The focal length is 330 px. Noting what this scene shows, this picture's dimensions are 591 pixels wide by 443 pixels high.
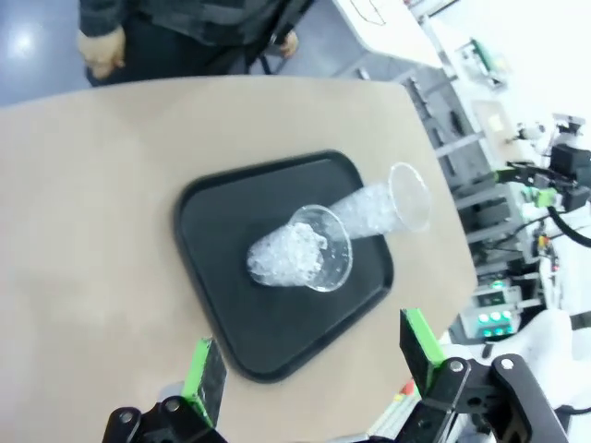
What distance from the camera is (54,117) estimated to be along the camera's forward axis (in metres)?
0.298

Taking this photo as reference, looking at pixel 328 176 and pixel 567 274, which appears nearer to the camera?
pixel 328 176

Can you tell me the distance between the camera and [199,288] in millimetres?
360

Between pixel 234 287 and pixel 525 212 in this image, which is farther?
pixel 525 212

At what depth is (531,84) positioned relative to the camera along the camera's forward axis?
7.852ft

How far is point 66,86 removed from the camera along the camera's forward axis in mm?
951

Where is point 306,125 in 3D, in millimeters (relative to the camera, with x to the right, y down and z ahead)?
(16, -168, 537)

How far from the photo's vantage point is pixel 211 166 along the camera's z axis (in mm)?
412

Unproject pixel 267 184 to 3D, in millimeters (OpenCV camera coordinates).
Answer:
(-41, -60, 459)

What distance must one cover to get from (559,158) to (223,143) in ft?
1.637

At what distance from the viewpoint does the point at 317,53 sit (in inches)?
81.96

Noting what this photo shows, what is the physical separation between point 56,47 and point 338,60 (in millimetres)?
1859

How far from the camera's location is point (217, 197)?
40.7cm

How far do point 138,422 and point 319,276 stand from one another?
11.66 inches

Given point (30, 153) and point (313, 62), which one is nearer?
point (30, 153)

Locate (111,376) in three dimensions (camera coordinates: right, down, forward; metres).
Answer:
(-0.187, 0.150, 0.278)

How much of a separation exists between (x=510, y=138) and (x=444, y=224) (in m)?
1.916

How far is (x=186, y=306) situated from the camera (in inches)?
13.71

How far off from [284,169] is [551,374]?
65.9cm

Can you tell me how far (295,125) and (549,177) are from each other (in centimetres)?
41.3

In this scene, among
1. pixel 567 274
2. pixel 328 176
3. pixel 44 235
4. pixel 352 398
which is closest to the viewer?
pixel 44 235

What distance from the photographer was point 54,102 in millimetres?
300

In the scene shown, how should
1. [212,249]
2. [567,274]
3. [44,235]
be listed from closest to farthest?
[44,235] → [212,249] → [567,274]
